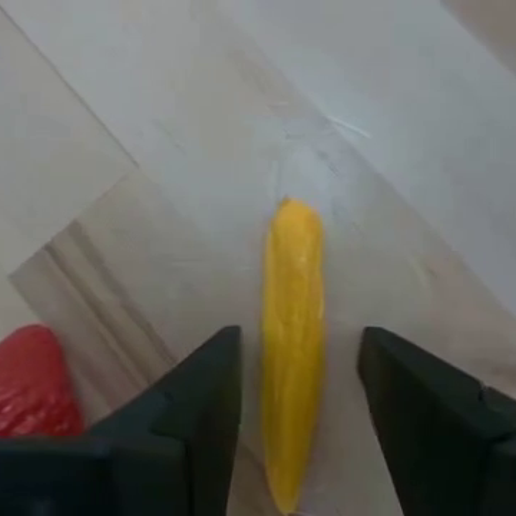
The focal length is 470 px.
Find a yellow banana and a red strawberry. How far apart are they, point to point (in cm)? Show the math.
Yellow banana: pixel (293, 281), depth ≈ 10.5 cm
Red strawberry: pixel (6, 399), depth ≈ 8.9 cm
Gap in the image plane ≈ 6.0 cm
Depth gap = 10.5 - 8.9 = 1.6 cm
Distance = √(gap in the image plane² + depth gap²) = √(6.0² + 1.6²) = 6.2 cm
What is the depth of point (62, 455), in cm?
3.5
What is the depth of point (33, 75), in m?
0.122
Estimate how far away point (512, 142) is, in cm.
11.6
